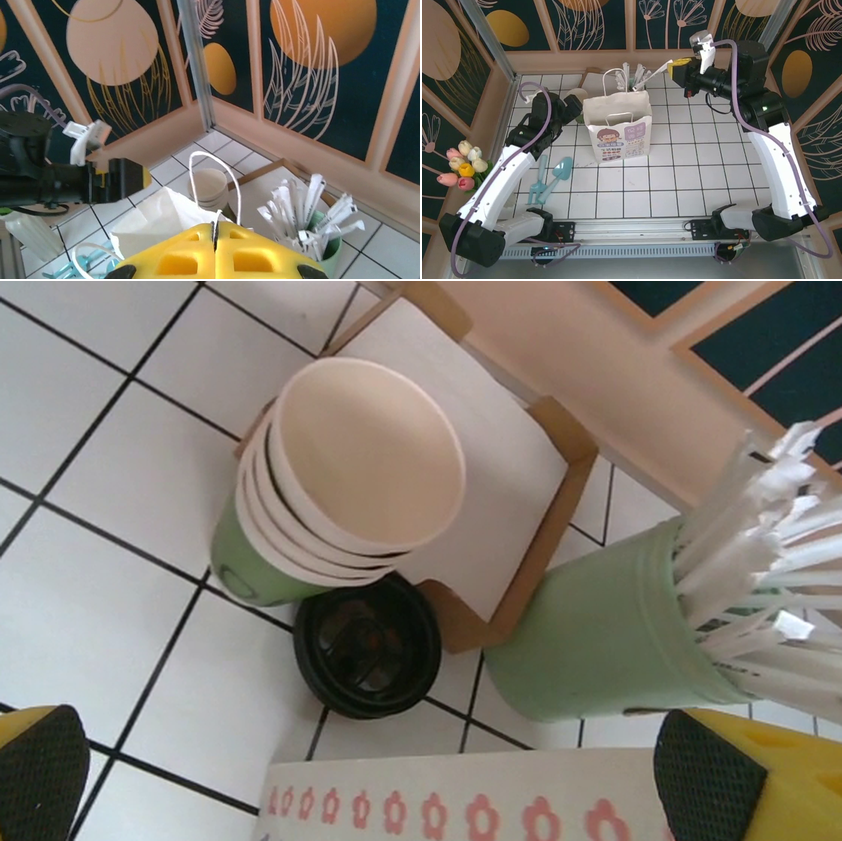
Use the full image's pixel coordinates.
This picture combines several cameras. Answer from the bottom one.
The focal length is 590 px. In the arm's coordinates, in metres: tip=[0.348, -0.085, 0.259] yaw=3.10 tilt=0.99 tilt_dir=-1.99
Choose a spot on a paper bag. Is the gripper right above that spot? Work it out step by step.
Paper bag: at (485, 828)
Going straight down, the gripper lands at: (120, 770)
Gap right in the image ≈ 0.073 m
Gap up in the image ≈ -0.018 m
Image right, in the arm's axes = (cos(yaw), sin(yaw)) = (cos(3.10), sin(3.10)) = (-0.999, 0.042)
Image up, in the arm's axes = (-sin(yaw), cos(yaw)) = (-0.042, -0.999)
Move = gap right × image right + gap up × image up = 0.073 × (-0.999, 0.042) + (-0.018) × (-0.042, -0.999) = (-0.072, 0.021) m
Goal = tip + move = (0.348, -0.085) + (-0.072, 0.021) = (0.276, -0.064) m
Distance to move = √((-0.072)² + 0.021²) = 0.075 m
Lined up (within 0.02 m)? 0.075 ≥ 0.02, so no
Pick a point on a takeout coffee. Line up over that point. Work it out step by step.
Takeout coffee: at (363, 459)
Going straight down, the gripper lands at: (120, 770)
Gap right in the image ≈ 0.078 m
Gap up in the image ≈ 0.145 m
Image right, in the arm's axes = (cos(yaw), sin(yaw)) = (cos(3.10), sin(3.10)) = (-0.999, 0.042)
Image up, in the arm's axes = (-sin(yaw), cos(yaw)) = (-0.042, -0.999)
Move = gap right × image right + gap up × image up = 0.078 × (-0.999, 0.042) + 0.145 × (-0.042, -0.999) = (-0.084, -0.142) m
Goal = tip + move = (0.348, -0.085) + (-0.084, -0.142) = (0.264, -0.227) m
Distance to move = √((-0.084)² + (-0.142)²) = 0.165 m
Already lined up (within 0.02 m)? 0.165 ≥ 0.02, so no
